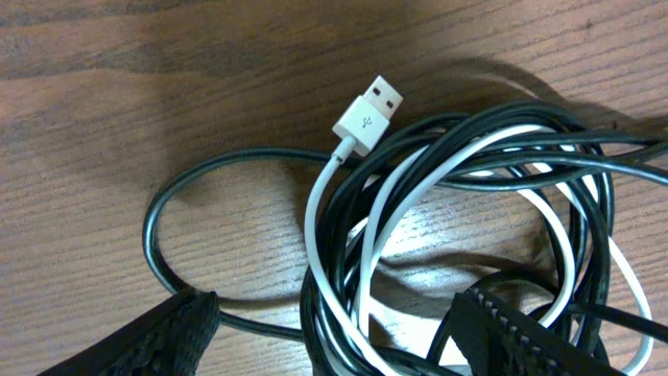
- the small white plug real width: 0.5 in
